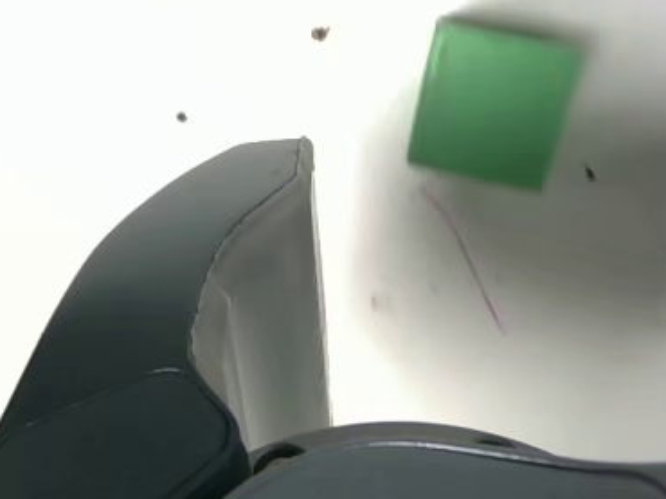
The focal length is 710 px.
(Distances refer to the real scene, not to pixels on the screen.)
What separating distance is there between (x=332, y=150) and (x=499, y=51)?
0.073 meters

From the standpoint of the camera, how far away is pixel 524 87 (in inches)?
7.35

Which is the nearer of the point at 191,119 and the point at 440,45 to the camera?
the point at 440,45

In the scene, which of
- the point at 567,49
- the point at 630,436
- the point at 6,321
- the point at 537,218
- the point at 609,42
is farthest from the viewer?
the point at 6,321

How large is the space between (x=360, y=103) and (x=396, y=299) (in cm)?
7.2

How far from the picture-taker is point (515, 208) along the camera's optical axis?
23.8cm

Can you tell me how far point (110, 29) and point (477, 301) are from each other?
0.521 ft

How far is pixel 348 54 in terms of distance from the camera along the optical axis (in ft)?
0.745

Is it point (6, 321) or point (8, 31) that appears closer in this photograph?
point (8, 31)

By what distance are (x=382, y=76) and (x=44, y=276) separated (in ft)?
0.503

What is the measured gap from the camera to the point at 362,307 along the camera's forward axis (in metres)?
0.259

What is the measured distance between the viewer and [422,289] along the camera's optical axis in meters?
0.253

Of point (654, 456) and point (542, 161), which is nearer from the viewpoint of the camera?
point (542, 161)

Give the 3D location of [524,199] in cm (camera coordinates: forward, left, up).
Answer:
(23.6, -6.4, 1.7)

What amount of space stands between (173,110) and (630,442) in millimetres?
204

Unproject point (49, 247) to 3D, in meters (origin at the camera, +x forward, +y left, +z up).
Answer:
(0.269, 0.110, 0.001)

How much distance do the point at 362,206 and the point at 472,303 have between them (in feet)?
0.172

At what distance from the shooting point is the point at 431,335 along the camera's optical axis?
25.9cm

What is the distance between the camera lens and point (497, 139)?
7.56 inches

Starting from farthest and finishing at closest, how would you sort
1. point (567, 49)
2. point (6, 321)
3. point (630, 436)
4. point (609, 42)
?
point (6, 321)
point (630, 436)
point (609, 42)
point (567, 49)

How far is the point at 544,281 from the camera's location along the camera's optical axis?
9.68 inches

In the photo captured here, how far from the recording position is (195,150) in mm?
246

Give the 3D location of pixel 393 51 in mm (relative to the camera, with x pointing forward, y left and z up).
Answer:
(225, -19, 64)
